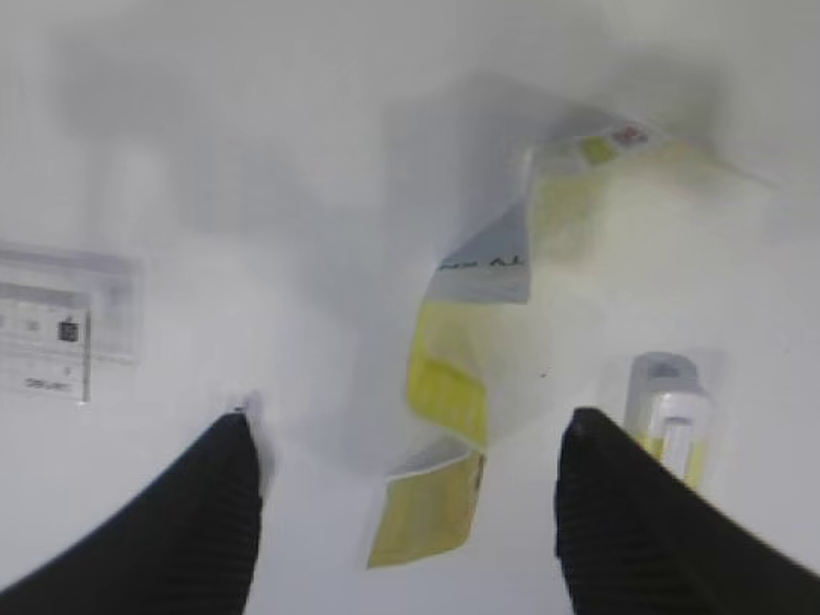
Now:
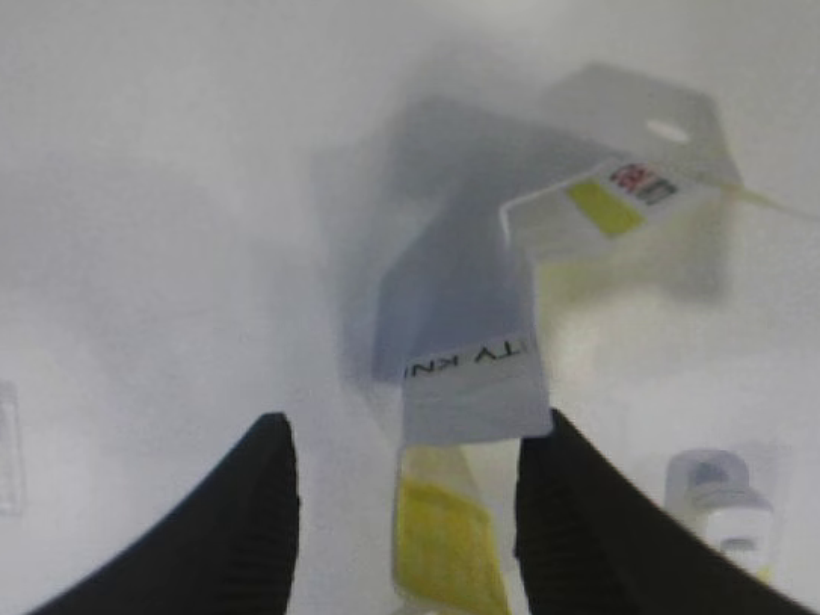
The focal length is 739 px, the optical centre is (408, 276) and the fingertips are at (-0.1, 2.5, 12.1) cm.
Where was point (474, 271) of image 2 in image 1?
[499, 196]
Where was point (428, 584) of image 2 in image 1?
[430, 411]
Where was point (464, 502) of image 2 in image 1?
[468, 377]
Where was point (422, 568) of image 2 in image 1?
[427, 401]
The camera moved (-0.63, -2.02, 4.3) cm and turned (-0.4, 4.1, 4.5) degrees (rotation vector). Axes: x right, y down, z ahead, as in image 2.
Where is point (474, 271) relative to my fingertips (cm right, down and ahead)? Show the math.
Same point in image 1: (499, 196)
Lens distortion: small
Without the rotation = (499, 196) rotated by (0.4, -4.1, -4.5) degrees = (439, 186)
Disparity in y = 186 - 271 = -85 px
Pixels from centre = 186 - 276 = -90 px
Depth = (focal length * move down - pixels from centre * move ahead) / disparity = (739 * (-2.02) - (-90) * 4.3) / (-85) = (-1492.78 - (-387)) / (-85) = -1105.78 / (-85) = 13.0 cm
Right of the camera = (x - centre x) * depth / focal length = (474 - 408) * 13.0 / 739 = 1.2 cm
Down from the camera = (y - centre y) * depth / focal length = (271 - 276) * 13.0 / 739 = -0.1 cm
From the fingertips = (right, down, depth) - fingertips = (1.2, -0.1, 13.0) - (-0.1, 2.5, 12.1) = (1.3, -2.6, 0.9) cm
Would closing now pinch that exact spot? no
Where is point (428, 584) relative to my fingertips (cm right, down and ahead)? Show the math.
Same point in image 1: (430, 411)
Lens distortion: small
Without the rotation = (430, 411) rotated by (0.4, -4.1, -4.5) degrees = (387, 406)
Disparity in y = 406 - 584 = -178 px
Pixels from centre = 406 - 276 = 130 px
Depth = (focal length * move down - pixels from centre * move ahead) / disparity = (739 * (-2.02) - 130 * 4.3) / (-178) = (-1492.78 - 559) / (-178) = -2051.78 / (-178) = 11.5 cm
Right of the camera = (x - centre x) * depth / focal length = (428 - 408) * 11.5 / 739 = 0.3 cm
Down from the camera = (y - centre y) * depth / focal length = (584 - 276) * 11.5 / 739 = 4.8 cm
From the fingertips = (right, down, depth) - fingertips = (0.3, 4.8, 11.5) - (-0.1, 2.5, 12.1) = (0.4, 2.3, -0.6) cm
Would closing now pinch that exact spot? maybe
